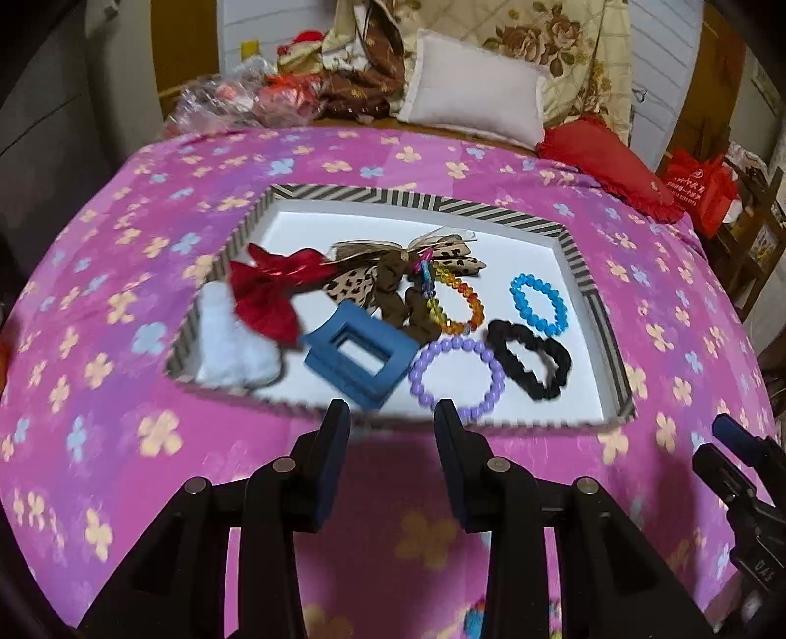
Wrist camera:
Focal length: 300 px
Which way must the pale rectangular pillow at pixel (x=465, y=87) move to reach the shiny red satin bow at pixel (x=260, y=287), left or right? left
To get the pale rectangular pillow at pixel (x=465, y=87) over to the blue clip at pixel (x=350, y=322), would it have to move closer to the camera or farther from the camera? closer
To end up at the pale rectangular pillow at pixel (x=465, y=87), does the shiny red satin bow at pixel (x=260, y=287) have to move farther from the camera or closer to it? farther
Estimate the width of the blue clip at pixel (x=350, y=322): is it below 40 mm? no
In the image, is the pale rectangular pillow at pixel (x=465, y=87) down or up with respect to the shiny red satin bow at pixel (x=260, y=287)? up
